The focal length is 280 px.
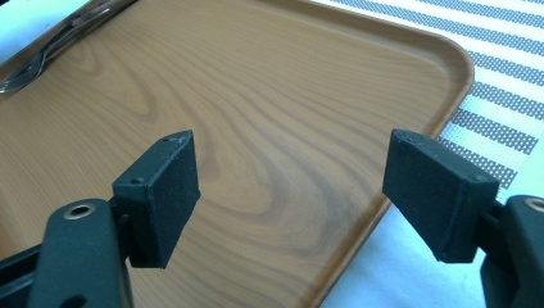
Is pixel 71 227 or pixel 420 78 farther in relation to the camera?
pixel 420 78

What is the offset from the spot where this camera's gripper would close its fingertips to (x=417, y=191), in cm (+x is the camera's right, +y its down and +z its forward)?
(3.7, 0.5, -2.4)

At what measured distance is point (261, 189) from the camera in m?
0.154

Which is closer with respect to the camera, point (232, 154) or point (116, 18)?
point (232, 154)

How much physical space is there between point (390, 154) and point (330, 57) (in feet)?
0.375

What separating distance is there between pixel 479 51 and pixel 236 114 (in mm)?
157

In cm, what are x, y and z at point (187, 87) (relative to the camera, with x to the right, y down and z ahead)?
(-6.4, -5.0, 21.3)

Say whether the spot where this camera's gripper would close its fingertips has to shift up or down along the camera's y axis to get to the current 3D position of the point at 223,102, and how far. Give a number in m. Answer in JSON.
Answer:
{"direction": "up", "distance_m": 0.043}

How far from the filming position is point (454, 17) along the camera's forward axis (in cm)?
19.1

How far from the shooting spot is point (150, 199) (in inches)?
2.78

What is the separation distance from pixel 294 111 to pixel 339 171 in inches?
2.00

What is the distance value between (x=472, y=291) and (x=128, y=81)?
264 mm

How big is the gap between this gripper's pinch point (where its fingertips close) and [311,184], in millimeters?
40

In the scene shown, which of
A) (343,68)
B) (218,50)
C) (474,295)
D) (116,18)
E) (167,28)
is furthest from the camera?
(116,18)

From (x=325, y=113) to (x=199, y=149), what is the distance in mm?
83

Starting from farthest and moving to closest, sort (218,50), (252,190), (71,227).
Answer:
1. (218,50)
2. (252,190)
3. (71,227)

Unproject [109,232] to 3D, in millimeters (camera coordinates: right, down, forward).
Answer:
(-36, 17, 61)

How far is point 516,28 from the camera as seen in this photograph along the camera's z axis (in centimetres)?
17.4

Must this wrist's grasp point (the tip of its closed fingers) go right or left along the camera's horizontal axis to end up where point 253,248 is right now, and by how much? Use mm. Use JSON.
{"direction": "left", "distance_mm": 18}

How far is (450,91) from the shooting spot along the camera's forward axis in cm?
15.6

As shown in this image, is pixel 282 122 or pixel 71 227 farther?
pixel 282 122

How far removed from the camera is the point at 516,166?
13.3cm

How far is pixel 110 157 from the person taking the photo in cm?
19.6

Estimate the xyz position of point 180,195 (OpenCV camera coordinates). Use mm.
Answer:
(-29, 13, 90)

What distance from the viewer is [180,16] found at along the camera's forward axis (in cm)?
27.0

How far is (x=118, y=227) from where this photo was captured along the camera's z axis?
6.9cm

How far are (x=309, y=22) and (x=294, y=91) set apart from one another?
0.071 metres
